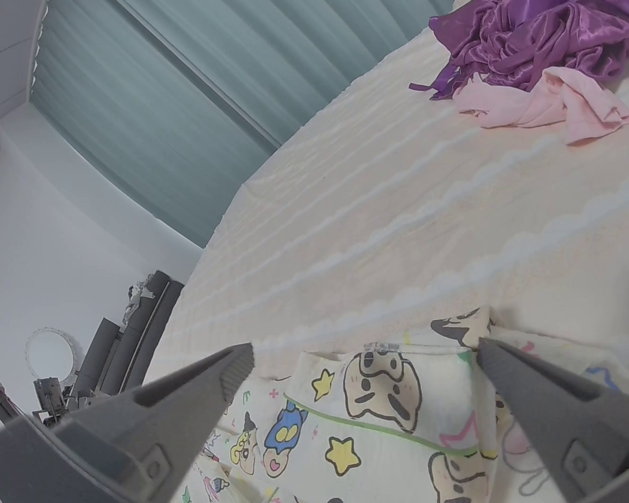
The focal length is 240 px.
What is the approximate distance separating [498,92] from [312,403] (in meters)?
0.304

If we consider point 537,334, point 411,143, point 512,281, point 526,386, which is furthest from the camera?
point 411,143

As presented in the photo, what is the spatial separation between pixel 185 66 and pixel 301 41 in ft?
2.545

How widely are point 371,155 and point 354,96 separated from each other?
518 mm

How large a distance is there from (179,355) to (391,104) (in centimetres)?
70.7

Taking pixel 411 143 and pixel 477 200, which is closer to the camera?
pixel 477 200

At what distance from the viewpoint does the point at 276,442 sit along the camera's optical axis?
0.160 meters

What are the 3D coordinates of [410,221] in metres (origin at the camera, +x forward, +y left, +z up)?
(0.203, -0.084, 0.026)

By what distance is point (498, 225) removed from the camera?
0.436ft

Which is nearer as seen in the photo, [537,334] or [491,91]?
[537,334]

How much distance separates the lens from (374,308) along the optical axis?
0.601 feet

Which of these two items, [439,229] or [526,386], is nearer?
[526,386]

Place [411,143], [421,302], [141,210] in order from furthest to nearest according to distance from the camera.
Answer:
[141,210] → [411,143] → [421,302]

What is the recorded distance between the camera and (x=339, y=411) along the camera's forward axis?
124mm

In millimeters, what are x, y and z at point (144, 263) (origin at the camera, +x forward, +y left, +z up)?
(2157, 1619, -140)

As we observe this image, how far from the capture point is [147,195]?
2.071 metres

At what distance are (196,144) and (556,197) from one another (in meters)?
1.976

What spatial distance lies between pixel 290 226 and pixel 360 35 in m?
1.225

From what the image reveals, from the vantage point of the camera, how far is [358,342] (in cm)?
17.5

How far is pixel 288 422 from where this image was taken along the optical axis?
0.162 metres

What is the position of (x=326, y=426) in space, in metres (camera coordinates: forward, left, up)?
(0.128, -0.004, -0.101)

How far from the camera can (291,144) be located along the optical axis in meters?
0.997

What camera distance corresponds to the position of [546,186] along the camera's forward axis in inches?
4.46
